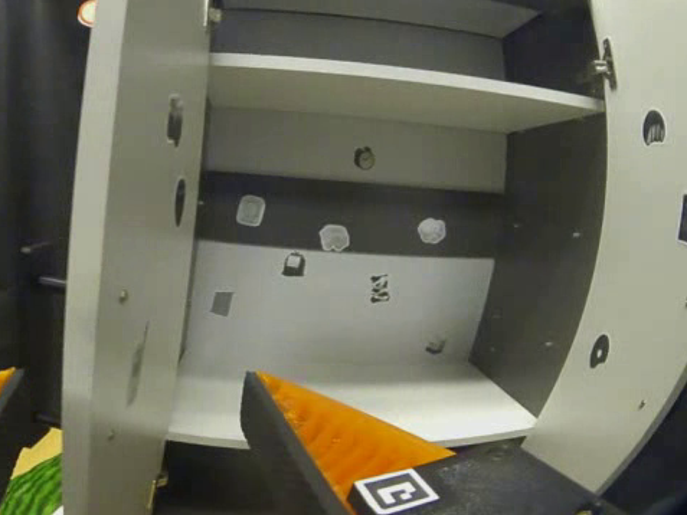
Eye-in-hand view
Point (x=363, y=45) lies at roughly 26.8 inches from the camera.
Point (x=370, y=347) has a depth from the camera of 29.6 inches.
The actual distance between point (x=370, y=347) and point (x=22, y=514) is close to 22.5 inches.
The depth of point (x=460, y=353) minus the depth of point (x=22, y=514) comes out to 15.4 inches.
The distance of point (x=363, y=45) from point (x=429, y=164) is about 9.4 inches.
The z-distance from the camera to point (x=429, y=164) is 28.2 inches.
